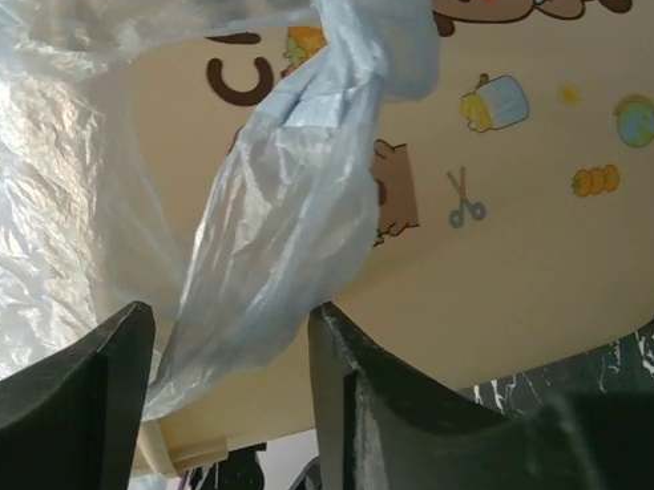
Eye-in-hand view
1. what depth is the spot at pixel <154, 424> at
About 18 cm
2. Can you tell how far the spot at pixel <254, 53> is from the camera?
About 17 cm
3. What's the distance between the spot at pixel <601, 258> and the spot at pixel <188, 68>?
About 16 cm
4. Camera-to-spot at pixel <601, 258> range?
About 22 cm
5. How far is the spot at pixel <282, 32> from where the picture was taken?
About 18 cm
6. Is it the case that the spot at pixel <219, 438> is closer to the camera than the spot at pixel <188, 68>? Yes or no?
No
